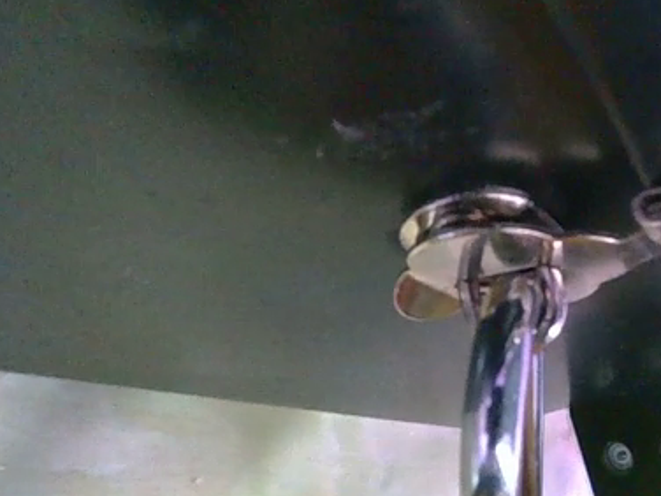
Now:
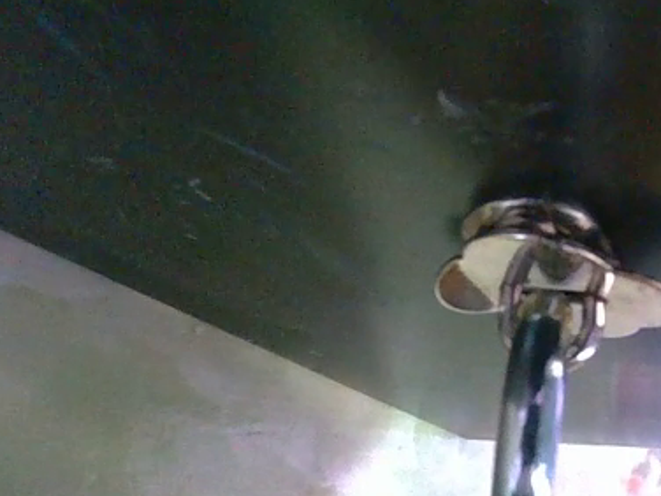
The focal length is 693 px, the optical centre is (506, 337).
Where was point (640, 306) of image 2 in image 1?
moved
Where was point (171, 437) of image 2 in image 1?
out of view
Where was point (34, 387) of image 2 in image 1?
out of view
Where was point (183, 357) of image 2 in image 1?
out of view
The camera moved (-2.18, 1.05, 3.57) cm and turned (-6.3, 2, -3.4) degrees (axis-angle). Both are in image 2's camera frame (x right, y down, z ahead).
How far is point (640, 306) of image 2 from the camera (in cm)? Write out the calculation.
In image 1: it moved, so can't triangulate
Depth by eye ~ 7.5 cm
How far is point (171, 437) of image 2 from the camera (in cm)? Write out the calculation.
In image 1: out of view, so can't triangulate
Depth by eye ~ 9.1 cm
